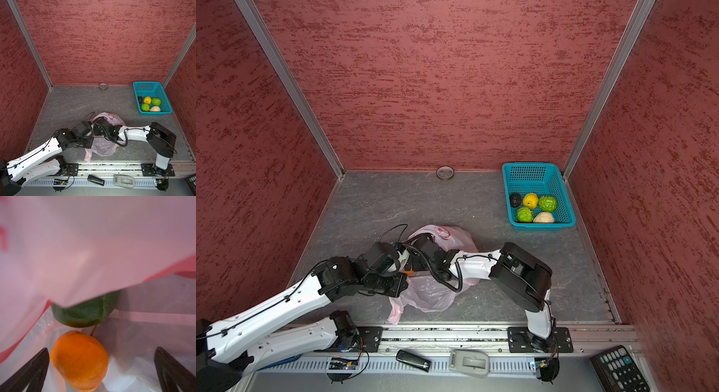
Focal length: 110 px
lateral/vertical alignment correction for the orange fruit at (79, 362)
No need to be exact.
2 centimetres left, 1 centimetre down.
